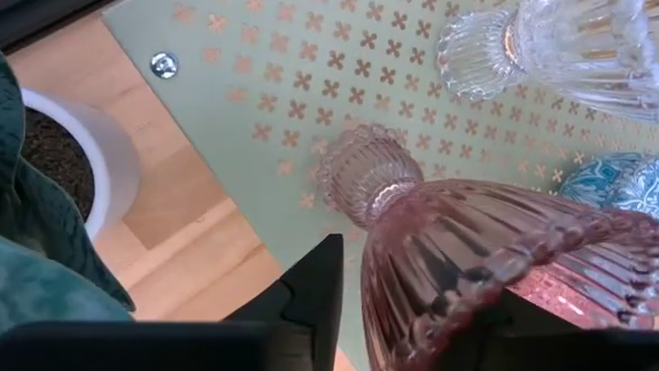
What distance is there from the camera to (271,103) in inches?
5.66

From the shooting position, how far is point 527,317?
0.197 feet

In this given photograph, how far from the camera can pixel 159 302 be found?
271mm

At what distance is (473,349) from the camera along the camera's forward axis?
62mm

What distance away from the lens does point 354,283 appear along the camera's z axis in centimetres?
16.4

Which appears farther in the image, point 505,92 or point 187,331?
point 505,92

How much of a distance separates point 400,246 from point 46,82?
0.839 ft

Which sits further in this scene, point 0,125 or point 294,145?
point 294,145

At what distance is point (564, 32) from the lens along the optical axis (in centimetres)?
9.6

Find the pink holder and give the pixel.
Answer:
(483, 263)

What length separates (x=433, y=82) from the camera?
16.2 centimetres

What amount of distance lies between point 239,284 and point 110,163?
13.0cm

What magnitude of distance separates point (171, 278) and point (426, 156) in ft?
0.678

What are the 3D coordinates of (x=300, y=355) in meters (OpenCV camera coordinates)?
(-0.004, 0.022, 0.048)

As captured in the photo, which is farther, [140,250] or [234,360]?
[140,250]

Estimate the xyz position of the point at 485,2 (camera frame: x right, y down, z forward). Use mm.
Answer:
(71, -83, 167)

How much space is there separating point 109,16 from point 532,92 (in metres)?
0.180

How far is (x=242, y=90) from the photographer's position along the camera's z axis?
0.459 feet
